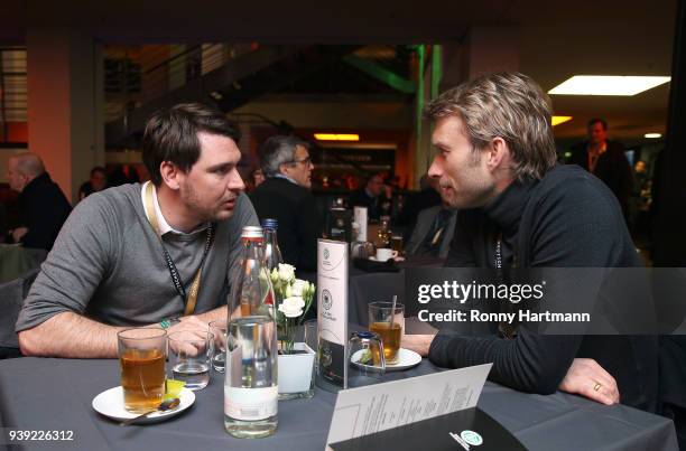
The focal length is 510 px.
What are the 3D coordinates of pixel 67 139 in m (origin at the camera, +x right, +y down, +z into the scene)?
(-3.38, -1.06, 6.23)

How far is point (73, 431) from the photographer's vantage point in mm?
791

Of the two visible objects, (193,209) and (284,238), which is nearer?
(193,209)

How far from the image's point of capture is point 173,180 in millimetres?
1569

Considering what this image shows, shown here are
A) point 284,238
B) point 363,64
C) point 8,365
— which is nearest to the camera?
point 8,365

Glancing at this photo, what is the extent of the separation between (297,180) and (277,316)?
9.35 ft

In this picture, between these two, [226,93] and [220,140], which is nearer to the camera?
[220,140]

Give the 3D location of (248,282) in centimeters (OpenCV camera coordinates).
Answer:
(-18, 11, 96)

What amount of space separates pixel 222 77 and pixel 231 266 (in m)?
8.52

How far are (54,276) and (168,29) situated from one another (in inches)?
225

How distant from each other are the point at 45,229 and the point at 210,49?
765cm

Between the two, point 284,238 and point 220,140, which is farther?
point 284,238

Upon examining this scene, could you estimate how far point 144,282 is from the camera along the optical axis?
151 centimetres

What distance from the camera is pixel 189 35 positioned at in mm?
6438

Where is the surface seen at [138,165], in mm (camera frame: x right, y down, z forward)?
(-4555, -1348, 11281)

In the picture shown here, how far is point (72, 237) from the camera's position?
1.37 metres

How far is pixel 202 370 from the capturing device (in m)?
1.01

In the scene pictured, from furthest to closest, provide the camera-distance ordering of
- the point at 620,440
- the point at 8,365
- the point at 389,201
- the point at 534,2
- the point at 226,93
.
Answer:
the point at 226,93
the point at 389,201
the point at 534,2
the point at 8,365
the point at 620,440

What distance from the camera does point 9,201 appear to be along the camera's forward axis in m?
5.78

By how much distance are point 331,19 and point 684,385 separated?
215 inches

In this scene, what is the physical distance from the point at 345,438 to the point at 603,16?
5.92 m

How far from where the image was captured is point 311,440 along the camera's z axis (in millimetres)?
792

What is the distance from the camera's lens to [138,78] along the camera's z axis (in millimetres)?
10977
